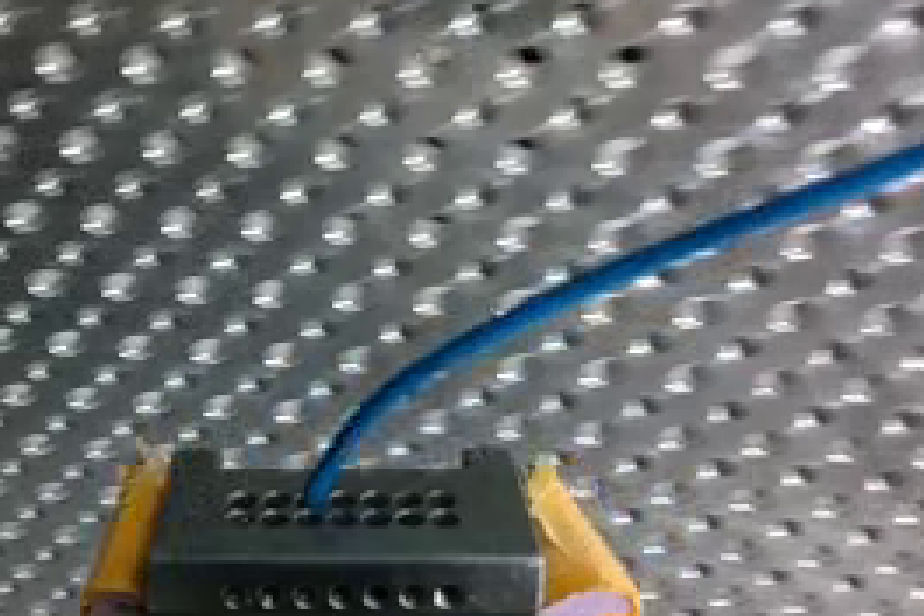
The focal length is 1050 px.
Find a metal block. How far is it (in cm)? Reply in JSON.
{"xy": [418, 544], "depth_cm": 10.7}
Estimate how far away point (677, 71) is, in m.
0.21
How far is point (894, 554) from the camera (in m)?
0.28
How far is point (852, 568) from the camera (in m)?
0.29
